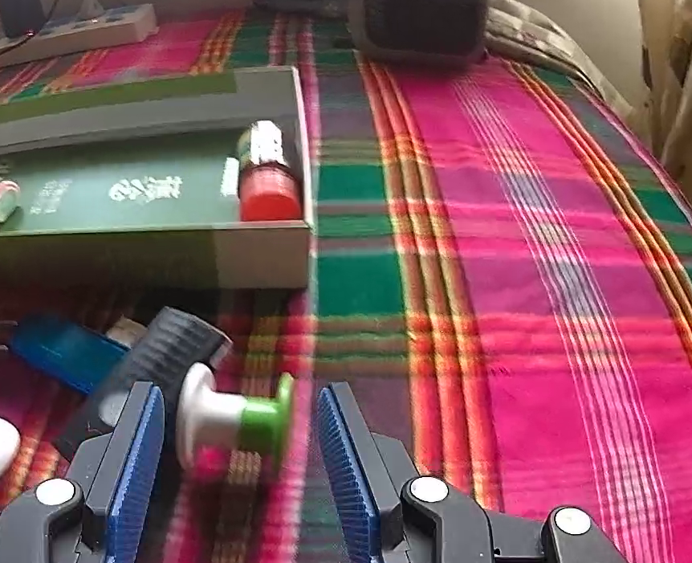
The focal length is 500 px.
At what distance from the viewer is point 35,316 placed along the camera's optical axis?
0.556 ft

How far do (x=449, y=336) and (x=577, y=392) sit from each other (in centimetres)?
5.9

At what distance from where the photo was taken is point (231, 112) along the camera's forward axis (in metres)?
0.296

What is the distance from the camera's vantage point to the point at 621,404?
17.8 cm

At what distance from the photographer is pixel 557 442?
0.546 feet

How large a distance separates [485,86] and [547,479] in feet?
1.060

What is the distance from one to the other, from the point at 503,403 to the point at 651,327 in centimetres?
9.8

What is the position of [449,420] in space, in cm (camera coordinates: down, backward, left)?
(4.9, -17.1, -3.9)

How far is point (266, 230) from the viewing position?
0.185 metres

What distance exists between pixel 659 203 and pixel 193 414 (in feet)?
1.016

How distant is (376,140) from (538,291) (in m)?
0.142

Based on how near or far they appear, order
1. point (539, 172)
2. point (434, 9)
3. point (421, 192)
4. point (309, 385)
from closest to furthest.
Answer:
1. point (309, 385)
2. point (421, 192)
3. point (539, 172)
4. point (434, 9)

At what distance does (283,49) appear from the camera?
16.34 inches

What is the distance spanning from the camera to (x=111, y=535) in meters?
0.065

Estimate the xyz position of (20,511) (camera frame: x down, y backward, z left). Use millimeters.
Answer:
(38, -61, 50)

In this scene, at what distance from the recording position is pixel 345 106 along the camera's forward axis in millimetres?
335

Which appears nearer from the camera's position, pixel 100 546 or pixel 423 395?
pixel 100 546

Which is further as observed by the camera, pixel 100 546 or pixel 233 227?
pixel 233 227

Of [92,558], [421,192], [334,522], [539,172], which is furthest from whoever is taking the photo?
[539,172]

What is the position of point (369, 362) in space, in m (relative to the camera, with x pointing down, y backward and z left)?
(0.031, -0.187, -0.009)

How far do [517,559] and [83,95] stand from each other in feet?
1.079

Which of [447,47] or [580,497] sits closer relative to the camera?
[580,497]

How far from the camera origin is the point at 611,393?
0.182 metres
